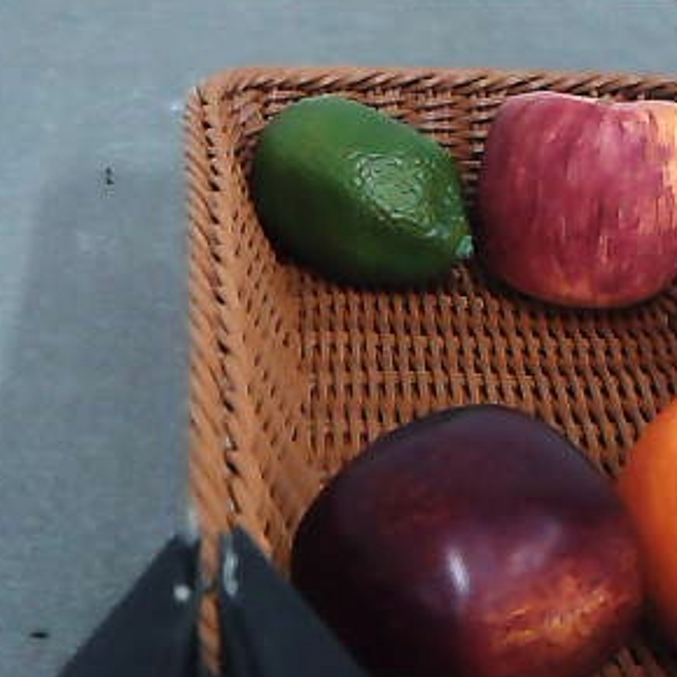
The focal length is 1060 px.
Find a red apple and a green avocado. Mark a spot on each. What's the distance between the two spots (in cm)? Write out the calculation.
Red apple: pixel (589, 194), depth ≈ 32.5 cm
Green avocado: pixel (358, 190), depth ≈ 34.5 cm
Offset in the image plane ≈ 6.8 cm
Depth offset = 34.5 - 32.5 = 2.0 cm
Total distance = √(offset in the image plane² + depth offset²) = √(6.8² + 2.0²) = 7.1 cm
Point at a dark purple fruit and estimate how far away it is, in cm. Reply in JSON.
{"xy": [472, 549], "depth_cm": 19.5}
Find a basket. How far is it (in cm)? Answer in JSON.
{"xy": [250, 358], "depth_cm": 25.4}
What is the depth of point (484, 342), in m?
0.350
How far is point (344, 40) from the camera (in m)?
0.630
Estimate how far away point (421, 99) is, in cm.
40.6
